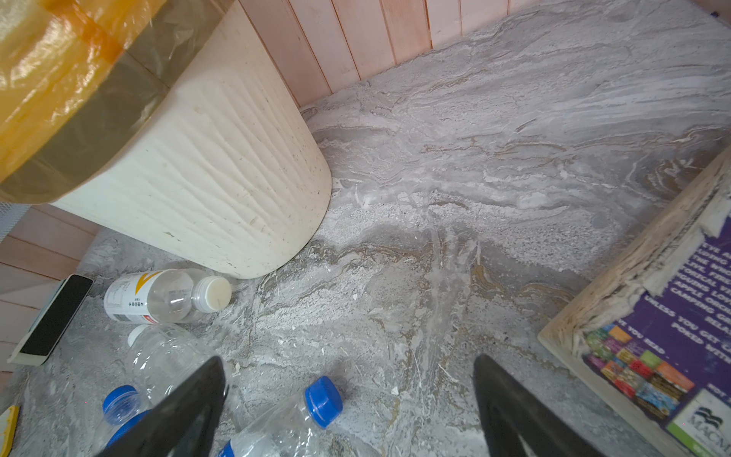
the blue cap at (323, 400) from fingertips, gripper axes: left: 1.7 centimeters, down: 11.7 centimeters, forward: 5.8 centimeters
